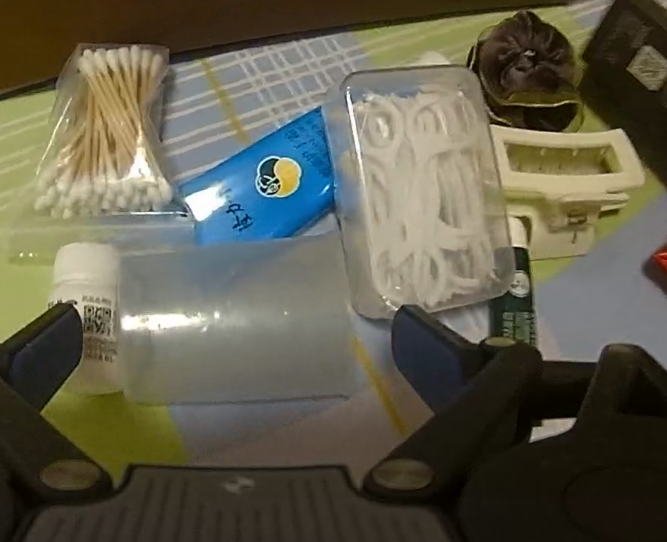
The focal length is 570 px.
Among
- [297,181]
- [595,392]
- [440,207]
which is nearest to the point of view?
[595,392]

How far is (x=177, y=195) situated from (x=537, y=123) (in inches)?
6.51

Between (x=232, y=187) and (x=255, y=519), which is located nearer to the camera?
(x=255, y=519)

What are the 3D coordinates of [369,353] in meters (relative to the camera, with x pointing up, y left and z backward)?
(-0.030, -0.014, -0.208)

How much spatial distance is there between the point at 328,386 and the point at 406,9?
0.623 ft

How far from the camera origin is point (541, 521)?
57mm

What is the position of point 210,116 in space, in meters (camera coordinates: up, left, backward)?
(0.066, 0.052, -0.233)

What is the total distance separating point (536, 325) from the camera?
22.5 centimetres

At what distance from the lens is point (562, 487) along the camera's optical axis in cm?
6.3

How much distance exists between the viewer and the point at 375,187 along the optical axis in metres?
0.189

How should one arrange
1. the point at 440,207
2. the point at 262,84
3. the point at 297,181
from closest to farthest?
the point at 440,207
the point at 297,181
the point at 262,84

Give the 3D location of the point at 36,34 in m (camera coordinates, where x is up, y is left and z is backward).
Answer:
(0.091, 0.116, -0.187)

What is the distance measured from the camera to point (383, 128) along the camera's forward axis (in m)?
0.190

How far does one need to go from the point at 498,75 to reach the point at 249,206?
129 millimetres

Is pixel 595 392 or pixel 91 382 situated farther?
pixel 91 382

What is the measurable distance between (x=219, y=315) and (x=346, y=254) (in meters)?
0.052

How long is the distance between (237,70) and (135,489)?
21.9 centimetres

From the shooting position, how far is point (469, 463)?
73mm

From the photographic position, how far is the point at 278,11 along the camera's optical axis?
23.6 centimetres

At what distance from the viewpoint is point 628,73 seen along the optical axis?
22.7cm

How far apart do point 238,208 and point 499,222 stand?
97 millimetres

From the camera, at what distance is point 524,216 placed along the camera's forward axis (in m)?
0.226

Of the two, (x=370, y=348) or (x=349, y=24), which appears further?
(x=349, y=24)
